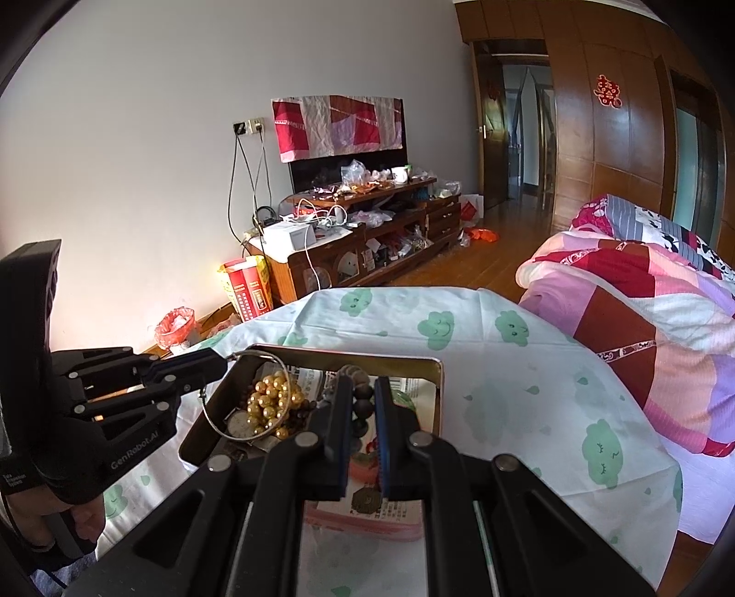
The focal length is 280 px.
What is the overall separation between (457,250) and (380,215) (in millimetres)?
831

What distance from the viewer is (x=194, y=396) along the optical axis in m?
0.272

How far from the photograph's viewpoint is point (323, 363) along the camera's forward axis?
0.277m

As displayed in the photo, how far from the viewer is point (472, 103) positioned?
2161 millimetres

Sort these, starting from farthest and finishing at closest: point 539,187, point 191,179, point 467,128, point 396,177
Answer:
point 539,187 → point 467,128 → point 396,177 → point 191,179

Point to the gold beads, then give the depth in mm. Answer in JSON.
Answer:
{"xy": [267, 400], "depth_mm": 227}

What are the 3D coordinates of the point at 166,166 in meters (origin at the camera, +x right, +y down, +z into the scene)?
(-0.930, -0.712, 0.993)

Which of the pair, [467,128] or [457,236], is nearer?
[457,236]

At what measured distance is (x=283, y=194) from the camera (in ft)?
4.759

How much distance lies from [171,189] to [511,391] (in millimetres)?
1510

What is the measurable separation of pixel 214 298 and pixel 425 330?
141.9 cm

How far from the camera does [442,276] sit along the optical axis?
1.669 meters

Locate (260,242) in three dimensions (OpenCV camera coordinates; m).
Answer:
(-0.496, -0.355, 1.333)

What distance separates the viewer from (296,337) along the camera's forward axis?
1.136 feet

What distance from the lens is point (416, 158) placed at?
1946 millimetres

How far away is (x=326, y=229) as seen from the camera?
1281mm

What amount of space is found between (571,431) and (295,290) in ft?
3.887

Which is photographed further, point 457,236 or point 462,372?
point 457,236
